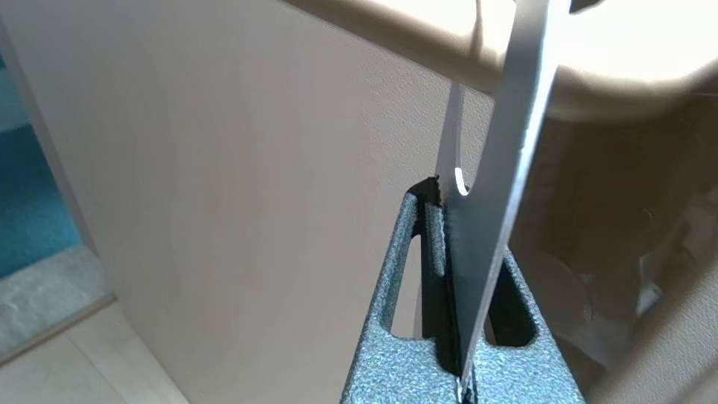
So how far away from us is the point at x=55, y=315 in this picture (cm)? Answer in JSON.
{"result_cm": 120.6}
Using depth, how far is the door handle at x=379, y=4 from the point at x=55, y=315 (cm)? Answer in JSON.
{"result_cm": 136.8}
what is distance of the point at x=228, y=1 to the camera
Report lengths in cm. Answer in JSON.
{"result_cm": 28.3}
